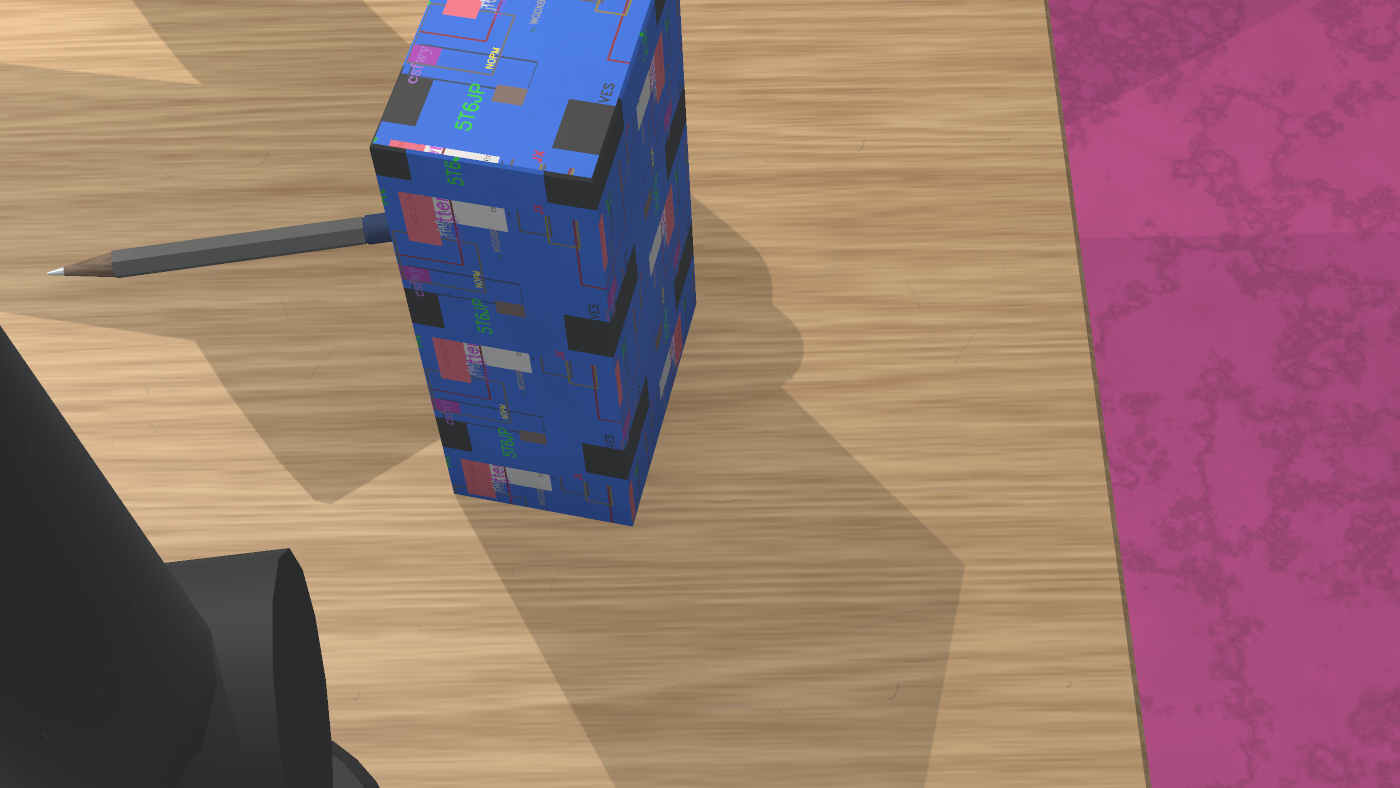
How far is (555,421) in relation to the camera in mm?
619

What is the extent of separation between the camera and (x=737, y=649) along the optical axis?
2.088 ft

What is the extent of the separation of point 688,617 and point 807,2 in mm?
259

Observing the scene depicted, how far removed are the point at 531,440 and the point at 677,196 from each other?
0.281 feet

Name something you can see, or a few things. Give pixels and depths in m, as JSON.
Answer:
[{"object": "pencil", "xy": [233, 248], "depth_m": 0.717}]

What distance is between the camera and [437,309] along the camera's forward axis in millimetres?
584

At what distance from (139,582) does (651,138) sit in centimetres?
23.6

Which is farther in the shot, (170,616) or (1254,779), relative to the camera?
(1254,779)

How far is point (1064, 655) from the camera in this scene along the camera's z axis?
0.632 metres

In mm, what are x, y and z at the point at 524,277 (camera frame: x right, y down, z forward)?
(-47, -31, 562)

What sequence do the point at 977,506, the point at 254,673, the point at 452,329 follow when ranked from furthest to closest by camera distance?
1. the point at 977,506
2. the point at 452,329
3. the point at 254,673

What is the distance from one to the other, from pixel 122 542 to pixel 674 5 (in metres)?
0.259

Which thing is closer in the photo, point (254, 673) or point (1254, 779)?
point (254, 673)

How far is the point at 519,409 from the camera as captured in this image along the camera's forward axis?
618 millimetres

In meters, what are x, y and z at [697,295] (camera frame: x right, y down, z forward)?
(-0.001, -0.033, 0.711)

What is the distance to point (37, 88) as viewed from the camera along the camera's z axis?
2.535 feet

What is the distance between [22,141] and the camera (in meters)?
0.758

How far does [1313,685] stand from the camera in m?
1.525
